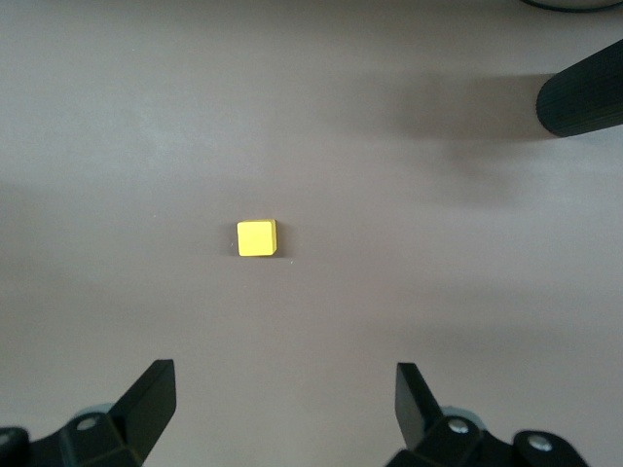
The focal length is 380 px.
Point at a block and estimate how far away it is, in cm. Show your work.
Pixel: (256, 233)
Endpoints: (239, 239), (276, 237)
Size in the image = sqrt((276 - 239)^2 + (239 - 237)^2) = 37 px
Real size: about 5.3 cm
Distance from the camera = focal length * real size / size in the image = 380 * 5.3 / 37 = 54.4 cm
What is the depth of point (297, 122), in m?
0.572
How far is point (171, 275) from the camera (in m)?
0.606
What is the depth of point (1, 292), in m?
0.616
